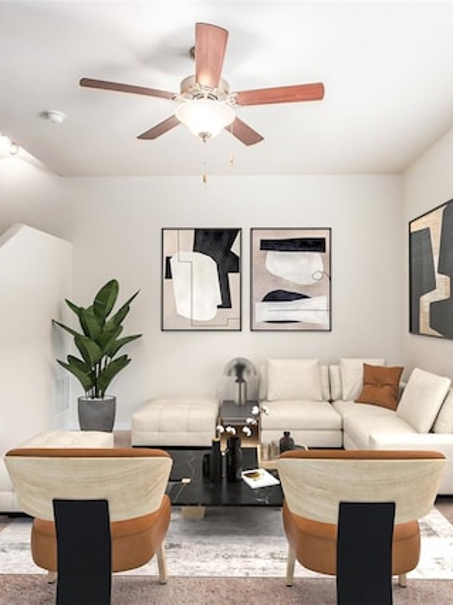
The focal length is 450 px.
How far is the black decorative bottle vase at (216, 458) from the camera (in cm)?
294.7
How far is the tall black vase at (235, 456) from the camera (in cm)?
294.7
